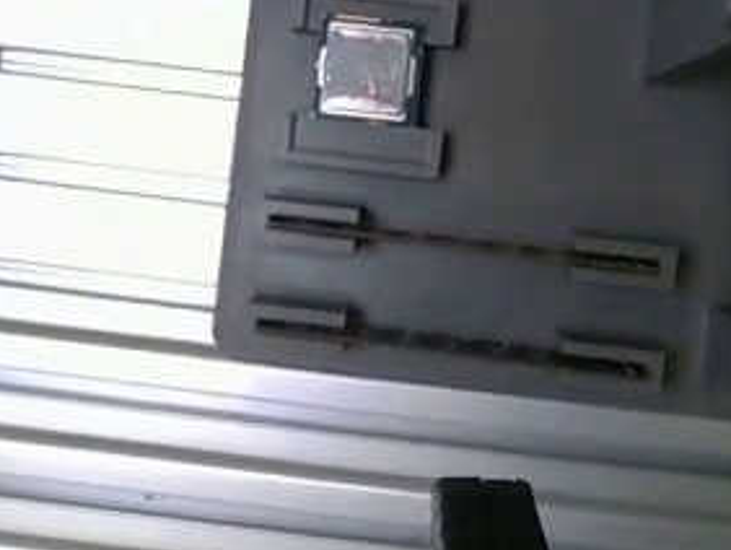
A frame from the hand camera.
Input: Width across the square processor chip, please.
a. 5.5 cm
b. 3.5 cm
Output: b. 3.5 cm
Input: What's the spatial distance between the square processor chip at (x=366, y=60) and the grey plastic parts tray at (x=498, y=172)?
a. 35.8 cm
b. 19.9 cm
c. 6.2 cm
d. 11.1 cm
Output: c. 6.2 cm
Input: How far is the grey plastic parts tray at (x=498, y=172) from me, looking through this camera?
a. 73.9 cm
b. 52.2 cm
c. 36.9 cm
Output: c. 36.9 cm
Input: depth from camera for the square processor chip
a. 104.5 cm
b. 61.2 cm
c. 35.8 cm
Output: c. 35.8 cm
